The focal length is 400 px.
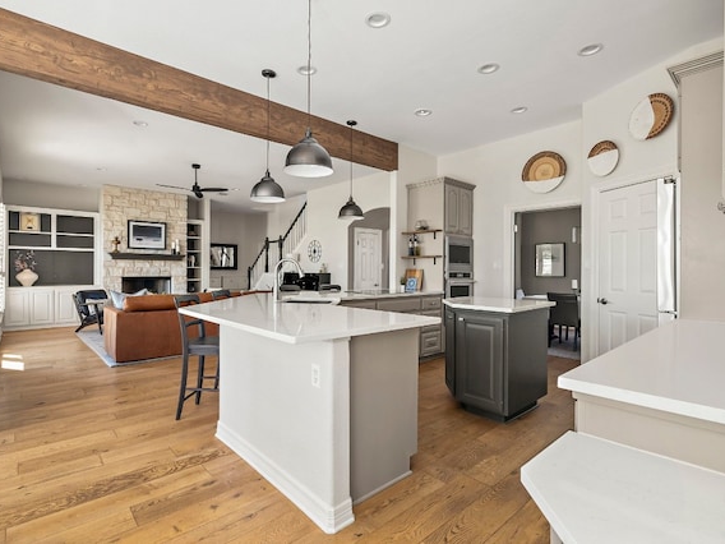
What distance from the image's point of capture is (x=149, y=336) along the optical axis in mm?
5084

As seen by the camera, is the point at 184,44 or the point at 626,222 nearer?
the point at 184,44

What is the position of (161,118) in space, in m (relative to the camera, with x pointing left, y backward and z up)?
(2.35, -4.66, 1.79)

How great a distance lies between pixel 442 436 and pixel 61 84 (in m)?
3.95

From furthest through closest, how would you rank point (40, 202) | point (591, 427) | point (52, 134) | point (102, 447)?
point (40, 202) → point (52, 134) → point (102, 447) → point (591, 427)

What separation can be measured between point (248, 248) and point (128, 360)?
7.44 metres

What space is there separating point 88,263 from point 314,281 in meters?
4.98

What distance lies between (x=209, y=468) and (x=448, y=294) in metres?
4.10

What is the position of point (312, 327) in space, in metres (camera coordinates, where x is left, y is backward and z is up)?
(0.25, -1.96, -0.27)

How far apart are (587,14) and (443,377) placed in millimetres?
3468

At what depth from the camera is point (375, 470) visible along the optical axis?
2169mm

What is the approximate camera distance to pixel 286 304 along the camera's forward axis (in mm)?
3235

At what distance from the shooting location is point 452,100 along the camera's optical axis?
4437 mm

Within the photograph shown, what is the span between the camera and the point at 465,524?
1.92 metres

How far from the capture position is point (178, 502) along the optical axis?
2.06m

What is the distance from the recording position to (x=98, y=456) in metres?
2.54

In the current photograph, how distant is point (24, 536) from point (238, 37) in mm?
3371

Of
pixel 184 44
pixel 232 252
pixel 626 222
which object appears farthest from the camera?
pixel 232 252

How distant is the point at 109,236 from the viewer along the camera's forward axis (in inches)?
320

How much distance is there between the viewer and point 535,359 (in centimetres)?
343

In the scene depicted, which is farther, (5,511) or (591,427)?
(5,511)

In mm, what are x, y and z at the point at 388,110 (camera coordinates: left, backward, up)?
(-298, -4689, 1866)

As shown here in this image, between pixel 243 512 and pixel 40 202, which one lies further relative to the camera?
pixel 40 202
